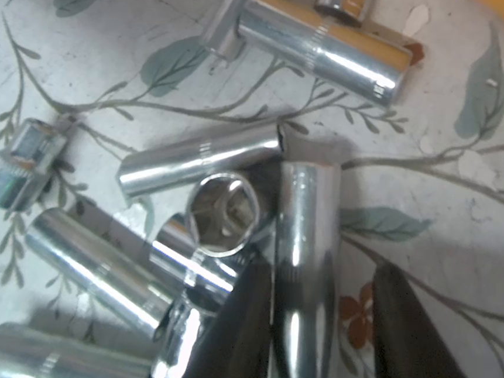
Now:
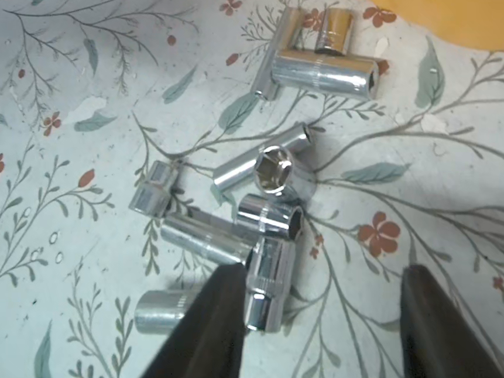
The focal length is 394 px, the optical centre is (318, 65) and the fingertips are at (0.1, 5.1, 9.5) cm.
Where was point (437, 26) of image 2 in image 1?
out of view
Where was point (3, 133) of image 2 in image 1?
out of view
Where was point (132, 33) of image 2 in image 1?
out of view
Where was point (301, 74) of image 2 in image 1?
[290, 42]
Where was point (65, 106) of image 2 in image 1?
out of view
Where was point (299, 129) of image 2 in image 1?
[270, 128]
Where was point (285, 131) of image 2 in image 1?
[245, 120]
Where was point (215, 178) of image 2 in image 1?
[124, 171]
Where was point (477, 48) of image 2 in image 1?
out of view
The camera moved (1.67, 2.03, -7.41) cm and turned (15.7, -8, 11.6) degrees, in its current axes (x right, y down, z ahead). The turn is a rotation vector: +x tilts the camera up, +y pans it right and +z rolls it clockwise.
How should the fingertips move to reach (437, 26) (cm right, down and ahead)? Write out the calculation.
Match in image 1: out of view, so can't triangulate
Depth ≈ 16.5 cm
Right of the camera = (x − centre x) × depth ÷ focal length = (437 − 318) × 16.5 ÷ 394 = 5.0 cm
Down from the camera = (y − centre y) × depth ÷ focal length = (26 − 65) × 16.5 ÷ 394 = -1.6 cm
From the fingertips = (right, down, depth) − fingertips = (5.0, -1.6, 16.5) − (0.1, 5.1, 9.5) = (4.9, -6.7, 7.0) cm
Between the fingers? no
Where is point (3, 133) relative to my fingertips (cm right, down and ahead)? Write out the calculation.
Match in image 1: out of view, so can't triangulate
Depth ≈ 26.0 cm
Right of the camera ≈ -20.9 cm
Down from the camera ≈ 4.2 cm
From the fingertips = (right, down, depth) − fingertips = (-20.9, 4.2, 26.0) − (0.1, 5.1, 9.5) = (-21.0, -0.9, 16.5) cm
Between the fingers? no
